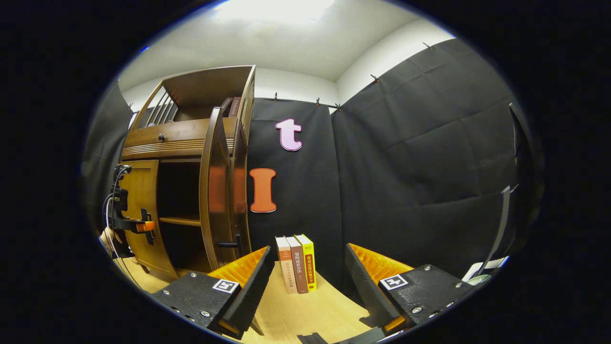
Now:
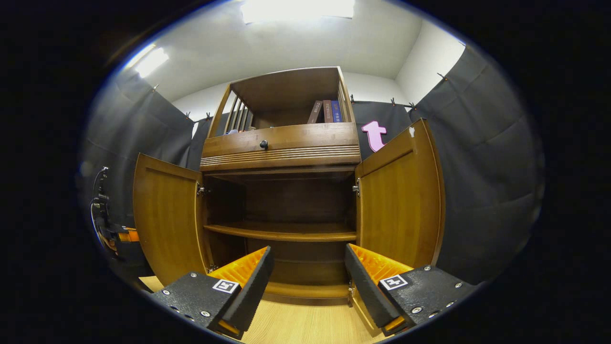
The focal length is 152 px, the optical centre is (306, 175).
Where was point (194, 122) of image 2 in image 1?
[134, 113]
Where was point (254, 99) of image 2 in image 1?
[180, 94]
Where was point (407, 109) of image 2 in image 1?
[332, 109]
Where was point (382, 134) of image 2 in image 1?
[295, 132]
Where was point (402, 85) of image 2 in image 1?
[339, 87]
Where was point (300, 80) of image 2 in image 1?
[219, 77]
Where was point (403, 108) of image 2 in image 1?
[326, 108]
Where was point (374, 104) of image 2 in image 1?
[296, 103]
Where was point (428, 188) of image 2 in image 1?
[203, 167]
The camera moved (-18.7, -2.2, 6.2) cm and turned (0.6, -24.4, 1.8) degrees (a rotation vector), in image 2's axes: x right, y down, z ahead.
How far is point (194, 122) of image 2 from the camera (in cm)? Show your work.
In image 1: (134, 113)
Lens distortion: too large to triangulate
Depth ≈ 113.8 cm
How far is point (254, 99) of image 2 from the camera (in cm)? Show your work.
In image 1: (180, 94)
Lens distortion: too large to triangulate
Depth ≈ 79.4 cm
